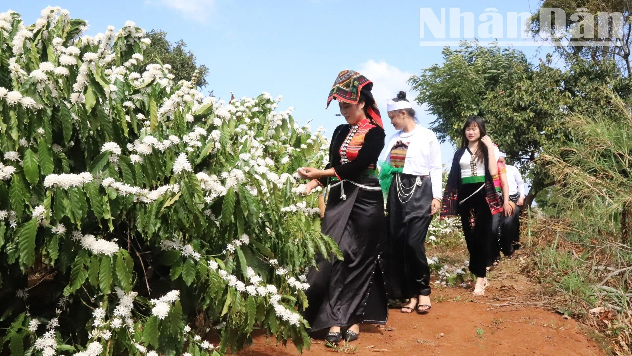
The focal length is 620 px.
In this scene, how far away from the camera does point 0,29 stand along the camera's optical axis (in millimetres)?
3715

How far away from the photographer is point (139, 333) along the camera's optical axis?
3258mm

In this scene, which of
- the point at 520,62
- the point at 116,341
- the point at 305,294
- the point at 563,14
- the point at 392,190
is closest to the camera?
the point at 116,341

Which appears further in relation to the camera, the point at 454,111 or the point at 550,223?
the point at 454,111

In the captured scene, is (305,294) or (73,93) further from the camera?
(305,294)

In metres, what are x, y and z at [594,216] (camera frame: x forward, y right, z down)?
(7.55, 3.38, 0.46)

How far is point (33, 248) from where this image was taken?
299 centimetres

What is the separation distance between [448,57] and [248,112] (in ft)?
61.0

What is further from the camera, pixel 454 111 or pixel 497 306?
pixel 454 111

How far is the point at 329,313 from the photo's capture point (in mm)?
4980

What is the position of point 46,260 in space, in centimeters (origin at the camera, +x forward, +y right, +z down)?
(360, -155, 48)

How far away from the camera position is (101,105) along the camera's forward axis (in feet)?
11.1

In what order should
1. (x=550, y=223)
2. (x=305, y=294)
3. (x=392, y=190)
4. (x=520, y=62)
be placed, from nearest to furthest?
(x=305, y=294)
(x=392, y=190)
(x=550, y=223)
(x=520, y=62)

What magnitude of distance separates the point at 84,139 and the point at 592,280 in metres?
5.80

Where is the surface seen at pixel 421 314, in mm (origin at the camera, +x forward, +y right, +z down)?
(6172, 1042, 1352)

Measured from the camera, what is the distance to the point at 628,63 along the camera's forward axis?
25.5 metres

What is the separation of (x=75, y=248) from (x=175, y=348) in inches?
29.5

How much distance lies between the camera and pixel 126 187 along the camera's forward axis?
10.3 feet

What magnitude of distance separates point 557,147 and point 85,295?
10.00m

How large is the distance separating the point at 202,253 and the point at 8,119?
124 centimetres

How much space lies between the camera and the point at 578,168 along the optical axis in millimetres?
8242

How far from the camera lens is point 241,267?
3.68m

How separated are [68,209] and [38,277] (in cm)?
226
